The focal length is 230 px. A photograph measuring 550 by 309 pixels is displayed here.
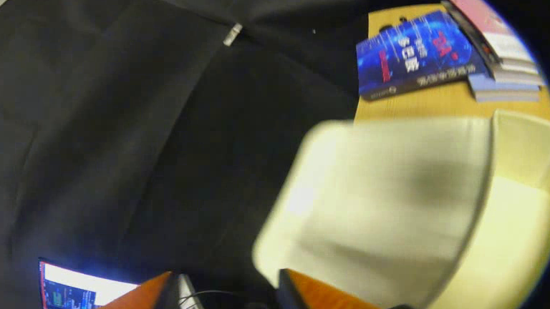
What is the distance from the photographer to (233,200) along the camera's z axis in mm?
746

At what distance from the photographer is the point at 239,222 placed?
760 mm

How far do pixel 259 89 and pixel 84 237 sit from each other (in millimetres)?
814

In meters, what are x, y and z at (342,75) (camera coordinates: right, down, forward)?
(0.272, -0.350, 0.840)

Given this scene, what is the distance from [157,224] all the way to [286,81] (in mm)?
706

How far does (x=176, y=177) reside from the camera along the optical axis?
0.659 meters

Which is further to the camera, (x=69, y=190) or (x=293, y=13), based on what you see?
(x=293, y=13)

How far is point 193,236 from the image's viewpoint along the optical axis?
692 mm

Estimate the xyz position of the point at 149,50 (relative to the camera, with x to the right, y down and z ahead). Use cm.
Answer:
(-37.2, -39.9, 60.4)

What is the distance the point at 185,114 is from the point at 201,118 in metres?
0.052

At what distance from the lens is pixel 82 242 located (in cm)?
51.7

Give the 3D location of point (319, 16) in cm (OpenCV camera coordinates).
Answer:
(17.4, -51.9, 63.7)

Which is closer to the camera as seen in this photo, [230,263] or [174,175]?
[174,175]

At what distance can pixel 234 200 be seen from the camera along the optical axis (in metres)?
0.747

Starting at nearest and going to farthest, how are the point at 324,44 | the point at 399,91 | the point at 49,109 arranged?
the point at 399,91 < the point at 49,109 < the point at 324,44

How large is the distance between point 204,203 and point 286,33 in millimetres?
719

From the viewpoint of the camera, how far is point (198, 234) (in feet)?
2.292

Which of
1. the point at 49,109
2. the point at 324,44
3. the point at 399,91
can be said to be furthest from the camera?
the point at 324,44

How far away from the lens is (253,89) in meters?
0.751

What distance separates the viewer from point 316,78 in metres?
0.859

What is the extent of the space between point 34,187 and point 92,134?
0.299 metres

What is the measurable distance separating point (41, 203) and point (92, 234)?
22.0cm

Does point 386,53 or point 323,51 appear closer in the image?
point 386,53
